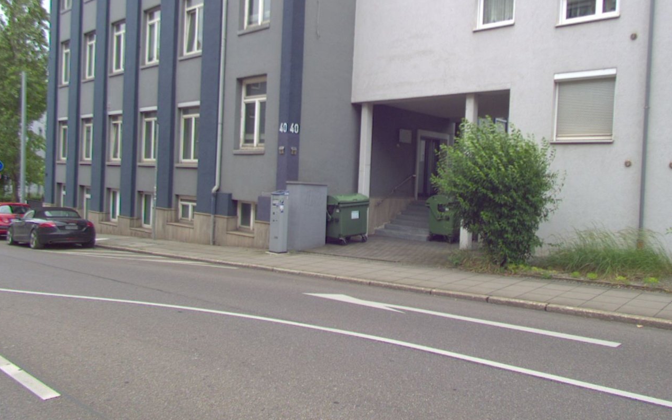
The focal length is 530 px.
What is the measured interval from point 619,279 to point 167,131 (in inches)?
628

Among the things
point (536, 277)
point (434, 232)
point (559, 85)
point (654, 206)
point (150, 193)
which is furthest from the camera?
point (150, 193)

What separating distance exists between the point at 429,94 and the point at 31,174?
109 ft

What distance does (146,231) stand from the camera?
826 inches

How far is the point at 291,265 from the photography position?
12.7 metres

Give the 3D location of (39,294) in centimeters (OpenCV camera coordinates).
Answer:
(-470, 129, 871)

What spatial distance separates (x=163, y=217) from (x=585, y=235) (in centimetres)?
1465

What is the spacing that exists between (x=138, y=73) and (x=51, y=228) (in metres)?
7.38

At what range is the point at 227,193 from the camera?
17299mm

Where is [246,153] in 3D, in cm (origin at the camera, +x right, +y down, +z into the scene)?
(-278, -173, 1658)

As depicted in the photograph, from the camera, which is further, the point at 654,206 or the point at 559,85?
the point at 559,85

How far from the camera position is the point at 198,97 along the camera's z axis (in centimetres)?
1854

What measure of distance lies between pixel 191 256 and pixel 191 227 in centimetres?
351

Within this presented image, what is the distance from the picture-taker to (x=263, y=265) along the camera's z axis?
12.7 metres

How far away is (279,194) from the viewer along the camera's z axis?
1446cm

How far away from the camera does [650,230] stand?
10852 mm

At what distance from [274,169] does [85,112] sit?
1430 centimetres

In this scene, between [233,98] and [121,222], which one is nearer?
[233,98]

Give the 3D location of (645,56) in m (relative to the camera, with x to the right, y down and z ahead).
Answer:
(6.68, -3.21, 10.87)

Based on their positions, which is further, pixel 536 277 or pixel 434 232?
pixel 434 232

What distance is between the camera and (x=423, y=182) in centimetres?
2065

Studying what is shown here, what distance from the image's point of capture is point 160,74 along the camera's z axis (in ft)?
65.7

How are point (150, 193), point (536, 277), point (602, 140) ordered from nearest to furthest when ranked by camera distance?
point (536, 277) < point (602, 140) < point (150, 193)
